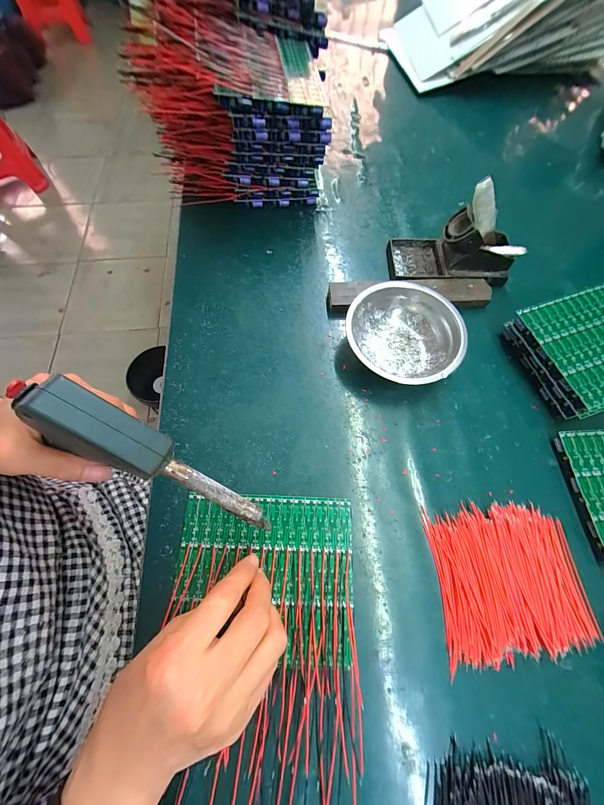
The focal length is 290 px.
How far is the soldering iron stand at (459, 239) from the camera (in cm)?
36.1
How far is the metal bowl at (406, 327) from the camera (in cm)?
33.2
